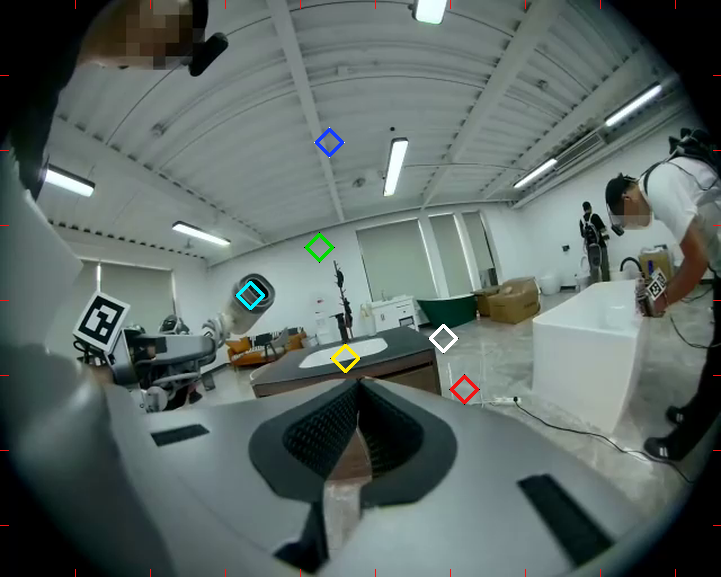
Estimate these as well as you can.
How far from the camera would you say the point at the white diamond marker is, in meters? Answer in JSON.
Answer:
{"estimate_m": 2.68}
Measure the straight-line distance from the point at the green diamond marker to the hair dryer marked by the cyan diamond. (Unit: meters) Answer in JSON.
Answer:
{"estimate_m": 3.69}
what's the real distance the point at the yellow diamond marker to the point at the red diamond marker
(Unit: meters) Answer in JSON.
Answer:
{"estimate_m": 1.25}
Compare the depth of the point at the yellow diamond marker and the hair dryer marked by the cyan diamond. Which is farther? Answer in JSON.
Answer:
{"estimate": "point at the yellow diamond marker"}
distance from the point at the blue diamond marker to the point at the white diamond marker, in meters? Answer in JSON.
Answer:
{"estimate_m": 3.33}
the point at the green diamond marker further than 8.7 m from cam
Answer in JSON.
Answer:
{"estimate": false}
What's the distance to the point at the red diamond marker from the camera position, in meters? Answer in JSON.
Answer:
{"estimate_m": 1.25}
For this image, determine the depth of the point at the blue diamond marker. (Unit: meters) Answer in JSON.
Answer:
{"estimate_m": 1.66}
